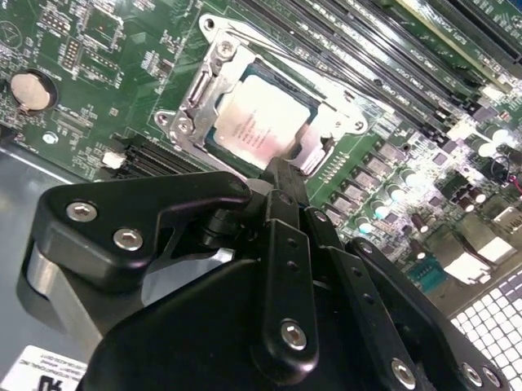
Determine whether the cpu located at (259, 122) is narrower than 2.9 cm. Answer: no
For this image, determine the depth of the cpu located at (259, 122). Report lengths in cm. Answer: 17.4
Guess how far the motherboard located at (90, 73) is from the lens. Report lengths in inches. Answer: 6.8
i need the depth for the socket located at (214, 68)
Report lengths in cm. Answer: 16.5
